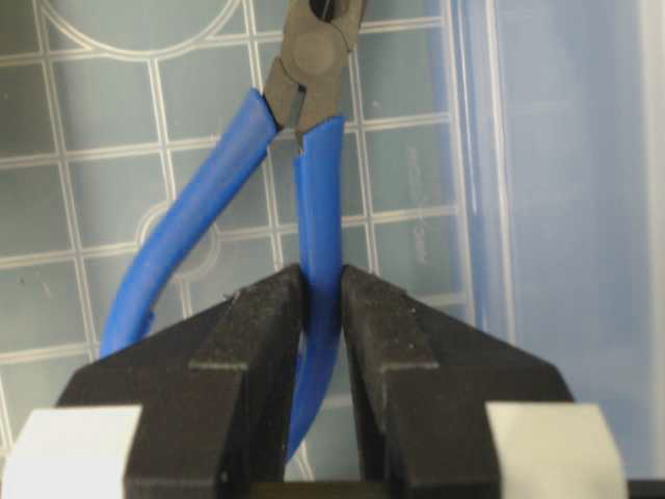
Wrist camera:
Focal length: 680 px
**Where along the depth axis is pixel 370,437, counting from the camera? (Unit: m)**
0.118 m

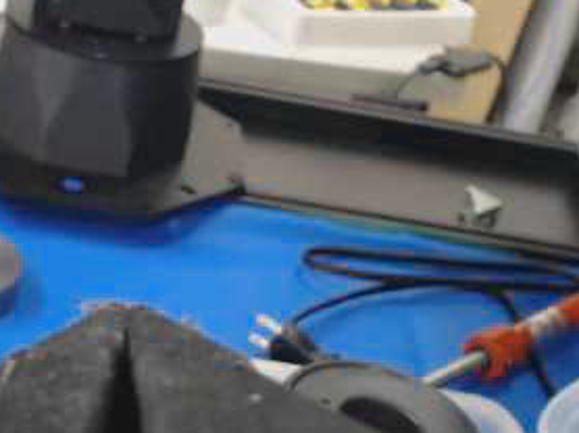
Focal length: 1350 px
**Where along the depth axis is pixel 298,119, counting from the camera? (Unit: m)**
0.932 m

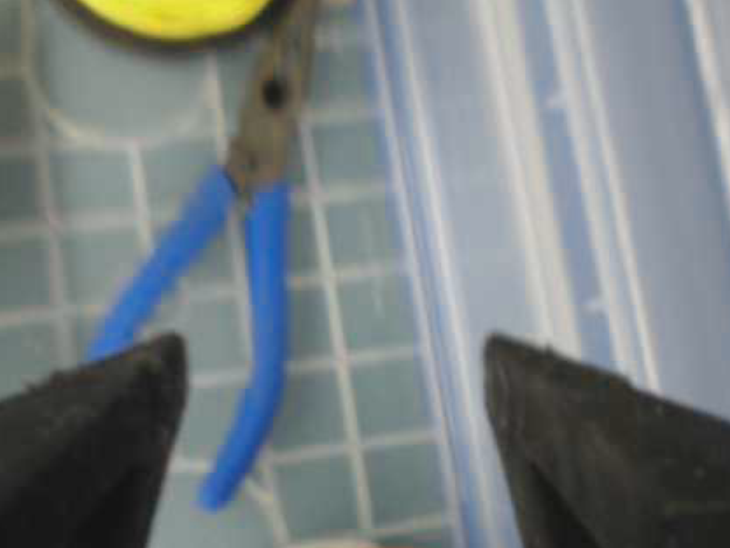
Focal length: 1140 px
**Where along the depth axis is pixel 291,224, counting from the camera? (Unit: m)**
0.340 m

